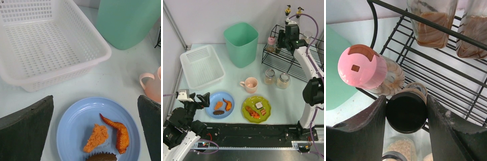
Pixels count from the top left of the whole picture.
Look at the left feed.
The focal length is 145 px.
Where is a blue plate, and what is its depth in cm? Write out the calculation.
Pixel: (64, 124)
Edges: (57, 129), (138, 129)
Size in the image = 138 - 57 = 81 px
True size ~ 19.6 cm
Depth = focal length * true size / size in the image = 145 * 19.6 / 81 = 35.1 cm
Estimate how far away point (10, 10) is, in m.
0.459
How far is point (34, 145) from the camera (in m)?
0.103
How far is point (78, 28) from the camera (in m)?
0.466
